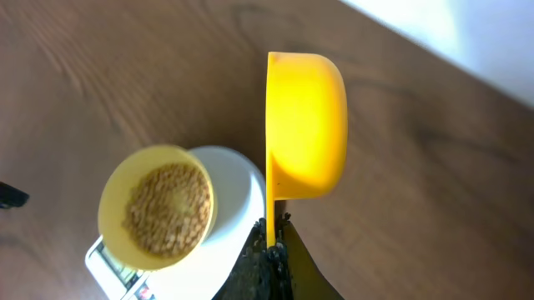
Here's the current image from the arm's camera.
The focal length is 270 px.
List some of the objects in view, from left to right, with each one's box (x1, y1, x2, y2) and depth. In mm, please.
1. yellow bowl: [98, 145, 217, 271], 282 mm
2. brown beans: [123, 163, 211, 258], 292 mm
3. white plate: [147, 146, 265, 299], 294 mm

